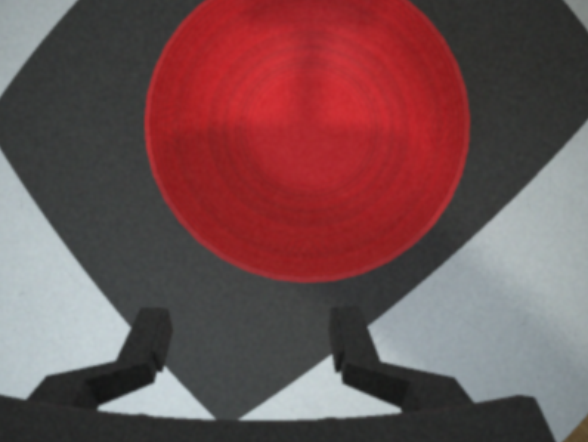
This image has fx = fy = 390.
### What's the distance between the gripper's fingertips and the bowl at pixel 306,123?
17.1 centimetres.

### Does pixel 5,56 appear on the right-hand side relative to the gripper?
No.

### How far off is pixel 5,56 from whoever took this picture?
About 28.3 centimetres from the camera.

